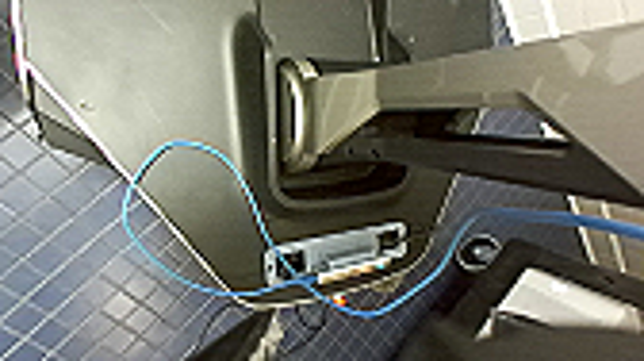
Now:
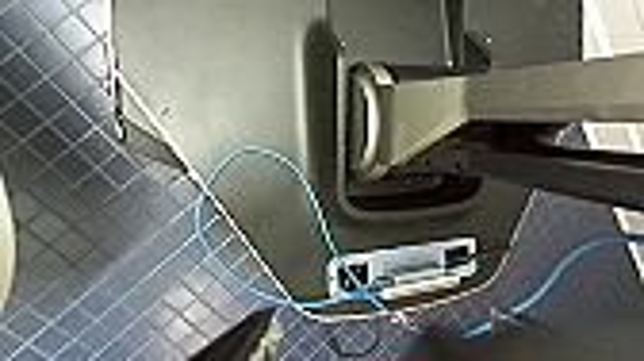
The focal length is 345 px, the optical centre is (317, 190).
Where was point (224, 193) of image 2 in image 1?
[152, 186]
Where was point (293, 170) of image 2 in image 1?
[224, 163]
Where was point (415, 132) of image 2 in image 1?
[336, 121]
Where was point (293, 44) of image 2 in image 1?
[221, 38]
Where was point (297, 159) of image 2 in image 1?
[228, 151]
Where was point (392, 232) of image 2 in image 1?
[326, 220]
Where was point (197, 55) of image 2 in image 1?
[118, 47]
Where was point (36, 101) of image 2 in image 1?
out of view
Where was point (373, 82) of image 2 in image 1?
[300, 77]
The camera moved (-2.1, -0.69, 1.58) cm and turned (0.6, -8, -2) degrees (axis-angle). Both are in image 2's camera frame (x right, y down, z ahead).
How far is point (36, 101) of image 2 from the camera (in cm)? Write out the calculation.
Match in image 1: out of view, so can't triangulate
Estimated depth ≈ 54.6 cm
